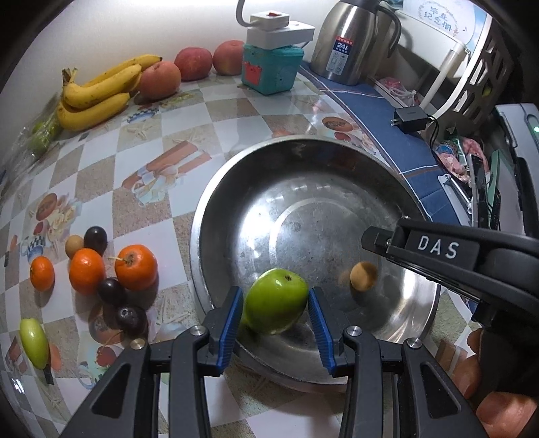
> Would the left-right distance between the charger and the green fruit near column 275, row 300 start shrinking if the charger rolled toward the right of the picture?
no
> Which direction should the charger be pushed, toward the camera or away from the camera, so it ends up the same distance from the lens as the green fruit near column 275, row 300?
toward the camera
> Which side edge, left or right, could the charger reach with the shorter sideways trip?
right
